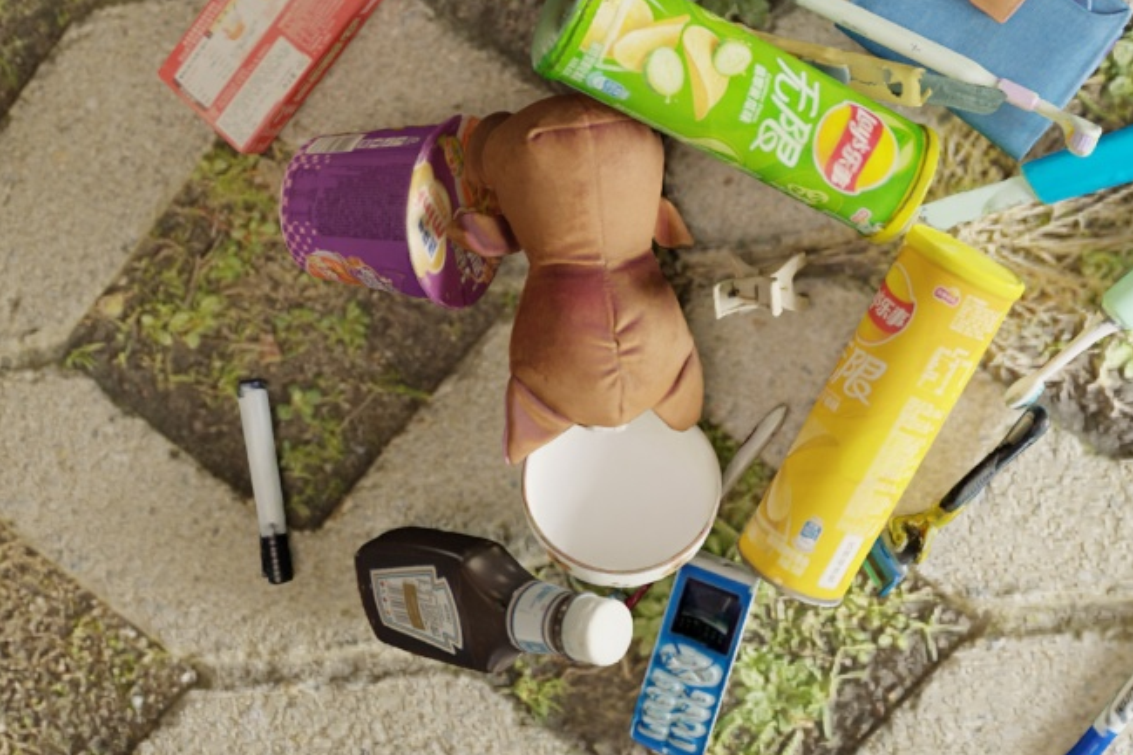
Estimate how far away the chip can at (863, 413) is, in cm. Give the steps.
Edges: (971, 249), (783, 591)
True span across the line of sight ≈ 21.8 cm
Apparent span = √((971 − 783)² + (591 − 249)²) = 390 px
Focal length ≈ 1600 px
Depth = focal length × true span / apparent span = 1600 × 21.8 / 390 = 89.4 cm
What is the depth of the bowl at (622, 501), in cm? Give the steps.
Edges: (522, 496), (723, 496)
True span across the line of sight ≈ 11.6 cm
Apparent span = 723 − 522 = 201 px
Depth = focal length × true span / apparent span = 1600 × 11.6 / 201 = 92.3 cm
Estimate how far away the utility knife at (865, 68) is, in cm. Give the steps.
Edges: (761, 38), (1003, 93)
True span across the line of sight ≈ 13.6 cm
Apparent span = √((1003 − 761)² + (93 − 38)²) = 248 px
Depth = focal length × true span / apparent span = 1600 × 13.6 / 248 = 87.7 cm
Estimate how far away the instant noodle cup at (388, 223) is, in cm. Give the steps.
Edges: (291, 255), (496, 257)
True span across the line of sight ≈ 11.8 cm
Apparent span = √((496 − 291)² + (257 − 255)²) = 205 px
Depth = focal length × true span / apparent span = 1600 × 11.8 / 205 = 92.1 cm
